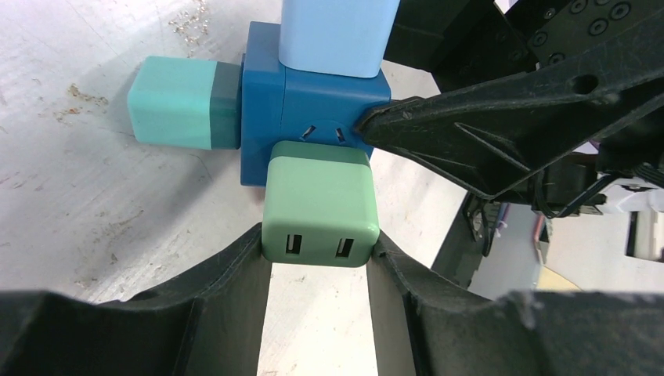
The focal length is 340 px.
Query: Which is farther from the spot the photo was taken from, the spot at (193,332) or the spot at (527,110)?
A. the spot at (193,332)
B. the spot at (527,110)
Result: B. the spot at (527,110)
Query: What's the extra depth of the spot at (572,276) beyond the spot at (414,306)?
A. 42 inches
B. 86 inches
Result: B. 86 inches
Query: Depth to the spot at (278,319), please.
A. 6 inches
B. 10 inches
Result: B. 10 inches
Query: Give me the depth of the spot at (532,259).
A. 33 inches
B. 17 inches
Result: A. 33 inches
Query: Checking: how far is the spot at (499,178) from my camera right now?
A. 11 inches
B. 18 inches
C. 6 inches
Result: C. 6 inches
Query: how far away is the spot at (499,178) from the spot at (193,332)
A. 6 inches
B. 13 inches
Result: A. 6 inches
